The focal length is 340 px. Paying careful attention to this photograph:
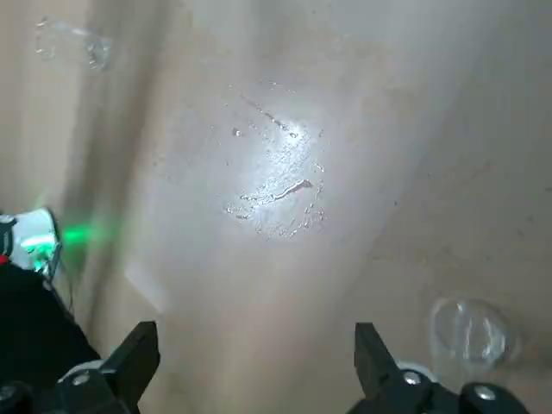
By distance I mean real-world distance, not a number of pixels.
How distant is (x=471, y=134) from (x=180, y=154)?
0.534 meters

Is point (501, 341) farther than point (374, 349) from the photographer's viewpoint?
Yes

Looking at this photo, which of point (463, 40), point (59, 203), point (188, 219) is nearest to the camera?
point (463, 40)

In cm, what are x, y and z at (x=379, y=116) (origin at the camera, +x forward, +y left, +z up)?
(46.0, -14.2, 12.6)

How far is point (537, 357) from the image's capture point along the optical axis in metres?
0.382

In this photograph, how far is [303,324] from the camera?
0.565 m

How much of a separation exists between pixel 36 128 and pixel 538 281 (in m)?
1.376

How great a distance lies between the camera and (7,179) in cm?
132.2

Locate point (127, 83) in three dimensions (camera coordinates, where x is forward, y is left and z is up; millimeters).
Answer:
(794, 359, 300)

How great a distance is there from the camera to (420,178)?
1.433ft

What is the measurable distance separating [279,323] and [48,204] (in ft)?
3.135

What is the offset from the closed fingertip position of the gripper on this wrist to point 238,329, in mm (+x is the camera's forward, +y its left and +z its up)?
(497, 67, -182)

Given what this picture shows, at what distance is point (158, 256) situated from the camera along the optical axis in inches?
30.83

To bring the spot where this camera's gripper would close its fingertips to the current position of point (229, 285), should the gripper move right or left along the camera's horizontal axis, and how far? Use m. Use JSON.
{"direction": "left", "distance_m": 0.084}

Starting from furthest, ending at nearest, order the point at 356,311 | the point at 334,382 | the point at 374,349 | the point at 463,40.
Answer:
1. the point at 334,382
2. the point at 356,311
3. the point at 463,40
4. the point at 374,349

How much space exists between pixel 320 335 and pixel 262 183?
10.75 inches

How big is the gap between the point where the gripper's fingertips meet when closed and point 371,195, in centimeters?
35.9

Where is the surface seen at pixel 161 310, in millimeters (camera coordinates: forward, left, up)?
(795, 276, -245)

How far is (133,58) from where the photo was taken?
772 mm

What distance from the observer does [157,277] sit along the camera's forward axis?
0.793m

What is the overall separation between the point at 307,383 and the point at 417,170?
1.305ft

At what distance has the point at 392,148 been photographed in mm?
454

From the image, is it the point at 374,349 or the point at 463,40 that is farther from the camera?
the point at 463,40

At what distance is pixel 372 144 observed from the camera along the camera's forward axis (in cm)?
47.0

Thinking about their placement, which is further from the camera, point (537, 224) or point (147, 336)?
point (537, 224)

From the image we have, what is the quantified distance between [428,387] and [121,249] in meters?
0.907

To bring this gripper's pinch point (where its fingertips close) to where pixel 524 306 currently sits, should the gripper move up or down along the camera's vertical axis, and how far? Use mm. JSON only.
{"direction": "down", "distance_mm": 59}
